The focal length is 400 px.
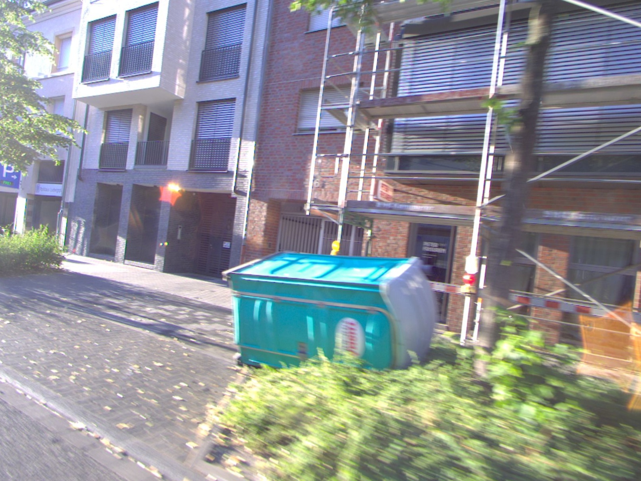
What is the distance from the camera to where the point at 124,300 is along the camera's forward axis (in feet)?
26.4

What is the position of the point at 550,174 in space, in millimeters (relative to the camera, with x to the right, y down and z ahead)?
(4084, -1123, 6979)

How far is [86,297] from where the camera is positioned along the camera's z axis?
26.0 feet

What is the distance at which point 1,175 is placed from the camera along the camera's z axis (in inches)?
707

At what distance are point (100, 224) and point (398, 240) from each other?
12669mm

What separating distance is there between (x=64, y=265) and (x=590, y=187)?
566 inches

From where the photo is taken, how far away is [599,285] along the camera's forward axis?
7748mm

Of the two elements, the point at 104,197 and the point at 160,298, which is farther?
the point at 104,197

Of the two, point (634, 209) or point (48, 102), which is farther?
point (48, 102)

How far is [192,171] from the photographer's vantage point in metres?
13.4

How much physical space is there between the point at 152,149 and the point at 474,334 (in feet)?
42.2

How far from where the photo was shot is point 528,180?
10.6ft

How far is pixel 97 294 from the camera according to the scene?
8414 millimetres

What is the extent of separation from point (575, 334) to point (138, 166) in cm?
1426

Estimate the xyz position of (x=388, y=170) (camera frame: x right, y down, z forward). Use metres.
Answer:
(1.48, -1.45, 8.57)

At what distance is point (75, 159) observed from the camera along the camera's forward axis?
16721mm

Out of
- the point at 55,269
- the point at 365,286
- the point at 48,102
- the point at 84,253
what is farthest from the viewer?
the point at 84,253

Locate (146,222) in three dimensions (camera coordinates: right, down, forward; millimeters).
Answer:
(-6549, -636, 15052)

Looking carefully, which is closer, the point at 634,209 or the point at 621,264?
the point at 634,209

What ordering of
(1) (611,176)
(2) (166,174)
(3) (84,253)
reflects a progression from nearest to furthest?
(1) (611,176)
(2) (166,174)
(3) (84,253)

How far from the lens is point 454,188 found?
8806 mm

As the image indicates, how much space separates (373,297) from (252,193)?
28.2ft

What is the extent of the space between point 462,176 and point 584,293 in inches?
134
